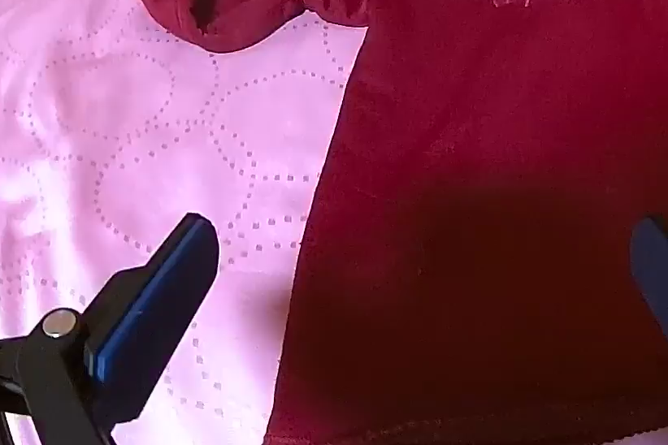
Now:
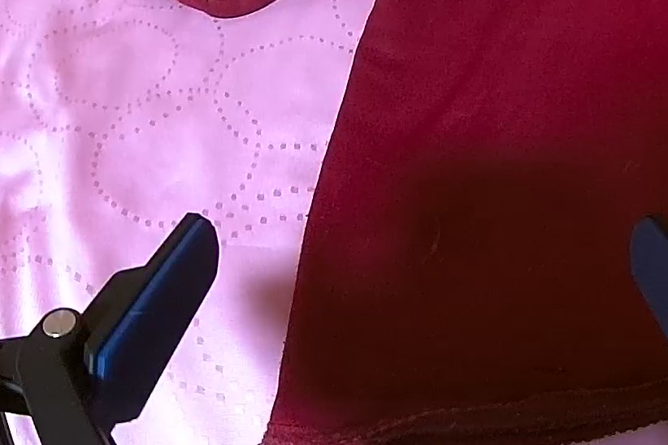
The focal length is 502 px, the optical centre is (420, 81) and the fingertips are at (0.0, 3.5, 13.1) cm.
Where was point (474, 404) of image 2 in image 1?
[457, 417]
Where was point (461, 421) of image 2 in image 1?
[445, 432]
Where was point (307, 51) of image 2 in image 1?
[299, 85]
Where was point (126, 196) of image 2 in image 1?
[127, 222]
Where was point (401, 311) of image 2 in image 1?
[389, 331]
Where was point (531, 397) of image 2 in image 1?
[512, 410]
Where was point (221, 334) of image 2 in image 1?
[219, 353]
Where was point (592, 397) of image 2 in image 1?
[572, 410]
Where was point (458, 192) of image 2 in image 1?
[444, 220]
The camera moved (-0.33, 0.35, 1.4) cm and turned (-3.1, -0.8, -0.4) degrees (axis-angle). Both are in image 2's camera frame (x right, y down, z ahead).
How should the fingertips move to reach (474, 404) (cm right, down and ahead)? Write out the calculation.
Same point in image 1: (457, 417)
Lens distortion: too large to triangulate
Depth by eye ≈ 15.3 cm
Right of the camera ≈ 2.0 cm
Down from the camera ≈ 11.7 cm
Offset = (right, down, depth) - fingertips = (2.0, 11.7, 15.3) - (0.0, 3.5, 13.1) = (2.0, 8.2, 2.2) cm
If I closed now, would that point be between the fingertips? no
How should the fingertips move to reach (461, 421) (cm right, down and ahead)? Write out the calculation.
Same point in image 1: (445, 432)
Lens distortion: too large to triangulate
Depth by eye ≈ 14.1 cm
Right of the camera ≈ 1.4 cm
Down from the camera ≈ 11.5 cm
Offset = (right, down, depth) - fingertips = (1.4, 11.5, 14.1) - (0.0, 3.5, 13.1) = (1.4, 8.0, 1.0) cm
If I closed now, would that point be between the fingertips? no
